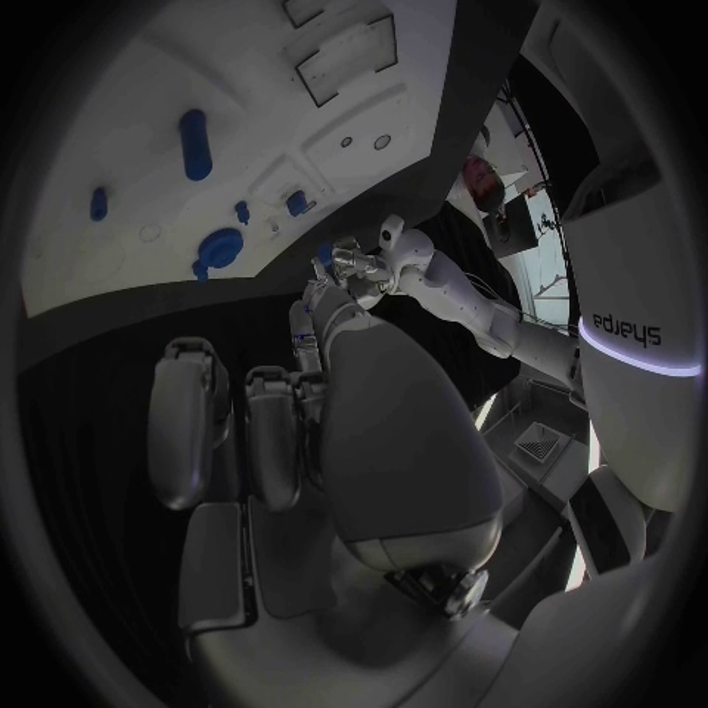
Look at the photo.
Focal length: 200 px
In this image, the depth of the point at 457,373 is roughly 123.7 cm.
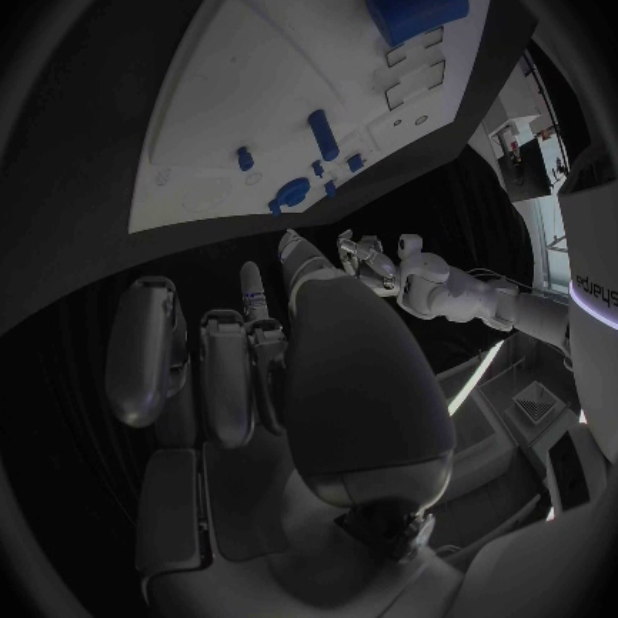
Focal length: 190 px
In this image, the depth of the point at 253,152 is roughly 15.4 cm.
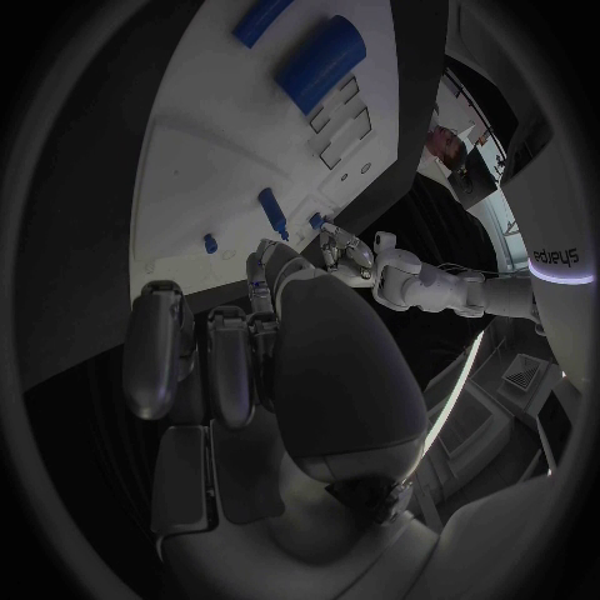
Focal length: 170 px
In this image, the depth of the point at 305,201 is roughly 25.3 cm.
